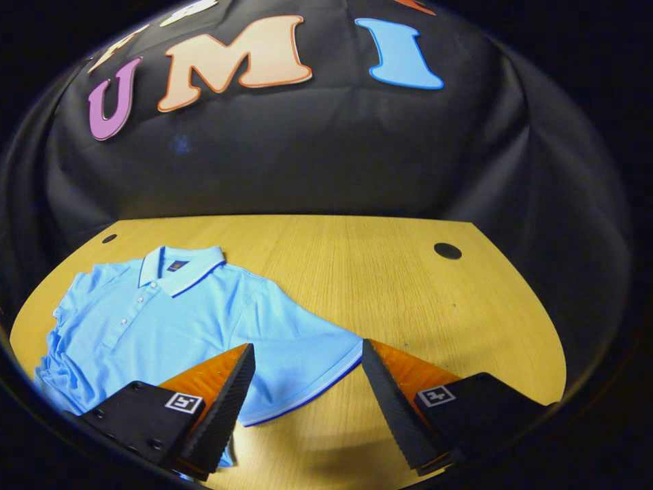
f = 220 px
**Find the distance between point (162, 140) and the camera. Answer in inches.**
14.2 inches

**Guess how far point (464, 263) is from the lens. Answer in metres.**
0.349 metres

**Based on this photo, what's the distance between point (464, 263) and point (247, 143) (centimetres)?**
52.1 centimetres

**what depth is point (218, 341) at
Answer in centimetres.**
19.2 centimetres

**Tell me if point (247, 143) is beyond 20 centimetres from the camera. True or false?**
True

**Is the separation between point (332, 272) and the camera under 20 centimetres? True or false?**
False

